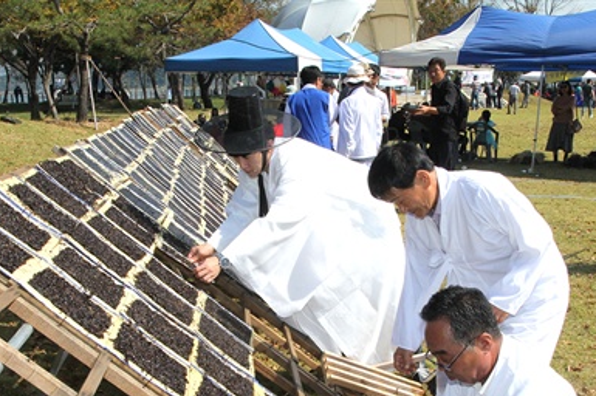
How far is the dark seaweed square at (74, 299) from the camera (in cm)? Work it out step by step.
Edge pixels: (34, 275), (108, 328)
Real size ≈ 37.7 cm
Size in the image = √((108 - 34)² + (328 - 275)²) = 91 px
Focal length ≈ 690 px
Distance = focal length × real size / size in the image = 690 × 37.7 / 91 = 285.9 cm
